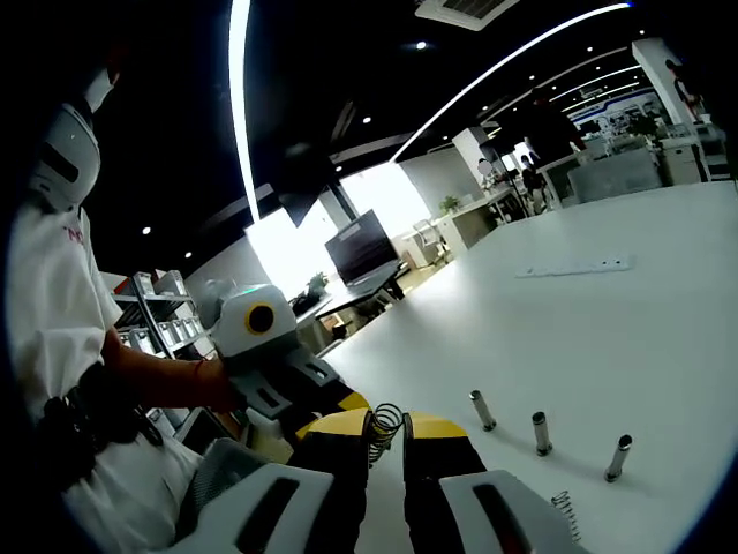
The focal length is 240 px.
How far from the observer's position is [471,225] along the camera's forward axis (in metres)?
3.879

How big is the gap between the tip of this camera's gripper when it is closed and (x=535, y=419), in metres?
0.131

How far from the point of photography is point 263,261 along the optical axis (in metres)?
3.998

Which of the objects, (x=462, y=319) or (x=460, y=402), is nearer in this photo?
(x=460, y=402)

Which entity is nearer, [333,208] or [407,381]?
[407,381]

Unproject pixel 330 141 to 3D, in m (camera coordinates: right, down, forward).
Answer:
(-0.853, -2.633, 3.509)

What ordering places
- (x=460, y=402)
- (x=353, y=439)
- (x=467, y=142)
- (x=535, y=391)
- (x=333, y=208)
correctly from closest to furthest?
(x=353, y=439), (x=535, y=391), (x=460, y=402), (x=333, y=208), (x=467, y=142)

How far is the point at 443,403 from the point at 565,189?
1.842 metres

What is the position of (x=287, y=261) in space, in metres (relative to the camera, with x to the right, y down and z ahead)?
(-1.661, -0.619, 4.137)

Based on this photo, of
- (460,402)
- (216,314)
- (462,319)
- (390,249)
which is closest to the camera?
(216,314)

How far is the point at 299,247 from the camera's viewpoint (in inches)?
165.65

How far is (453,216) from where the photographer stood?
369.2cm

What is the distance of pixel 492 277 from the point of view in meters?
0.620

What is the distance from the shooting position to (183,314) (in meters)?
2.648

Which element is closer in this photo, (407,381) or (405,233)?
(407,381)

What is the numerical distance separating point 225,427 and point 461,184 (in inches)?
258.43

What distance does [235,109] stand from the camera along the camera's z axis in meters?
1.138

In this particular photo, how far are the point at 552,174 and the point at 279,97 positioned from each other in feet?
9.071

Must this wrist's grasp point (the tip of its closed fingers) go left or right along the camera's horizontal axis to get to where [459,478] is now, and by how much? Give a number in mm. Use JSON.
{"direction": "right", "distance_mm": 20}

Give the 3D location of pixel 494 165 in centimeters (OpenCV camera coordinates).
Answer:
(197.4, -226.5, 348.7)

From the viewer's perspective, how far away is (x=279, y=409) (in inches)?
5.80

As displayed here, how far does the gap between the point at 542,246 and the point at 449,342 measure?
43.8cm

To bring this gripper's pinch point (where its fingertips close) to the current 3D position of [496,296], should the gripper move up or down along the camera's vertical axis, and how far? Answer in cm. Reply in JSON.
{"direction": "up", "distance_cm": 6.2}

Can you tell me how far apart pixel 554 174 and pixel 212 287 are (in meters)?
1.978

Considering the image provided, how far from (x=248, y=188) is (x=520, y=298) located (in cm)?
333.3

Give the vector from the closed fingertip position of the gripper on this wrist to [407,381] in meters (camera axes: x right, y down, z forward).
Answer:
(0.044, 0.090, 0.289)

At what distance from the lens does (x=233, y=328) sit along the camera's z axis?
166 mm
